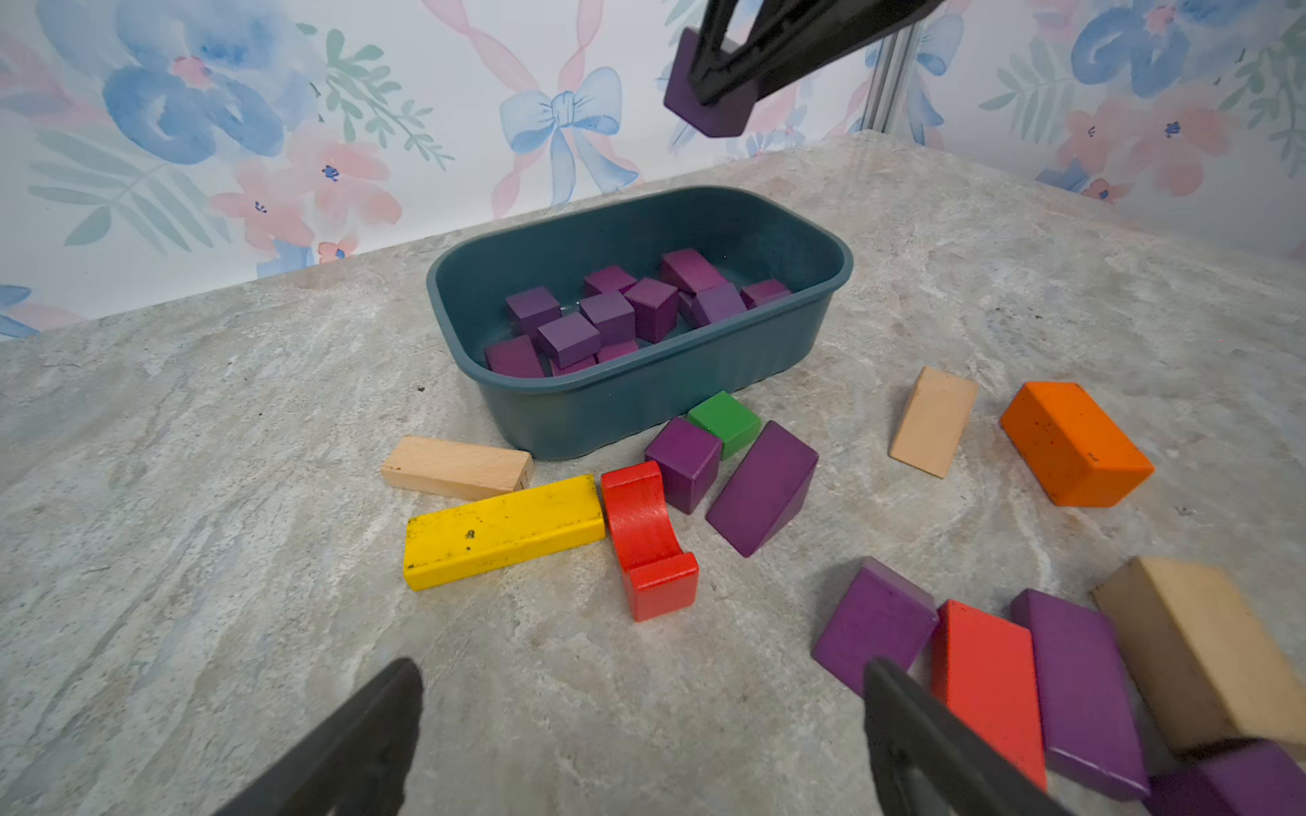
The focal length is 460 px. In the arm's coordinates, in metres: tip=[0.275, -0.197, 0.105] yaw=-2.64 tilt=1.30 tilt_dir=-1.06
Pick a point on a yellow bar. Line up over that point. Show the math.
Yellow bar: pixel (500, 531)
Spot straight below the gripper: (653, 781)
Gap right in the image ~ -0.069 m
Gap up in the image ~ 0.085 m
Image right, in the arm's axes = (cos(yaw), sin(yaw)) = (cos(-2.64), sin(-2.64)) = (-0.877, -0.481)
Image up, in the arm's axes = (-sin(yaw), cos(yaw)) = (0.481, -0.877)
Move = gap right * image right + gap up * image up = -0.069 * (-0.877, -0.481) + 0.085 * (0.481, -0.877) = (0.101, -0.041) m
Goal = tip + move = (0.275, -0.197) + (0.101, -0.041) = (0.376, -0.238) m
Distance to move = sqrt(0.101**2 + (-0.041)**2) = 0.109 m
Lined up before moving (within 0.02 m)? 0.109 >= 0.02, so no
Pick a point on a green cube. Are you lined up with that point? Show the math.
Green cube: pixel (723, 417)
Spot straight below the gripper: (653, 781)
Gap right in the image ~ 0.042 m
Gap up in the image ~ 0.151 m
Image right, in the arm's axes = (cos(yaw), sin(yaw)) = (cos(-2.64), sin(-2.64)) = (-0.877, -0.481)
Image up, in the arm's axes = (-sin(yaw), cos(yaw)) = (0.481, -0.877)
Move = gap right * image right + gap up * image up = 0.042 * (-0.877, -0.481) + 0.151 * (0.481, -0.877) = (0.036, -0.153) m
Goal = tip + move = (0.275, -0.197) + (0.036, -0.153) = (0.311, -0.350) m
Distance to move = sqrt(0.036**2 + (-0.153)**2) = 0.157 m
Lined up (within 0.02 m)? 0.157 >= 0.02, so no
